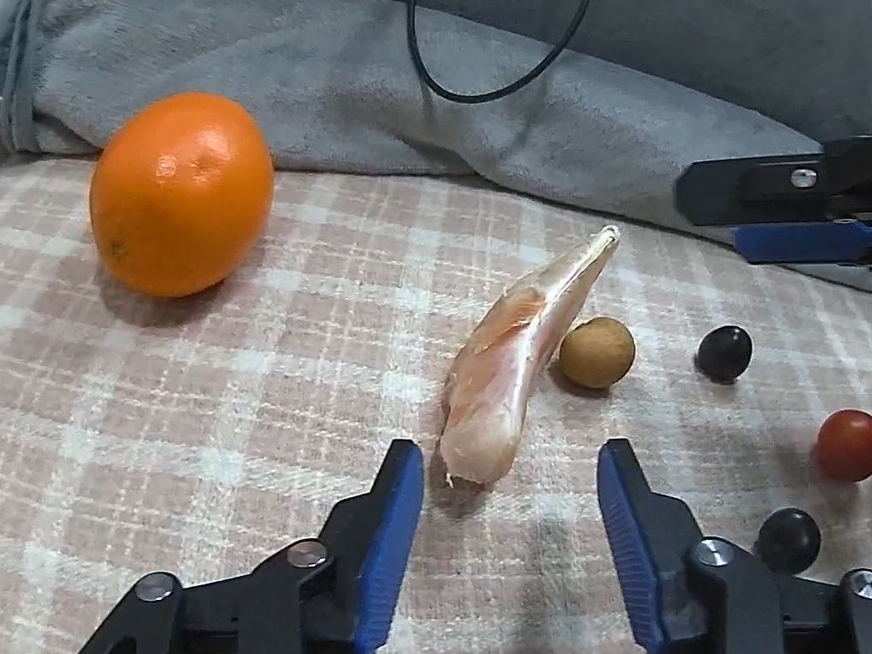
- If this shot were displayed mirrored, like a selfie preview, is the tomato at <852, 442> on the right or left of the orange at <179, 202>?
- left
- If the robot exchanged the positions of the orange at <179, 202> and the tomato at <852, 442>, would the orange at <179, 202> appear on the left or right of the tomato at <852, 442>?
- right
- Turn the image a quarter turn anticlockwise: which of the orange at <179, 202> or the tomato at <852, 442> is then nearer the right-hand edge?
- the tomato
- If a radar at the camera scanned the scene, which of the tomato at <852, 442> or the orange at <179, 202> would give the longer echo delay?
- the tomato
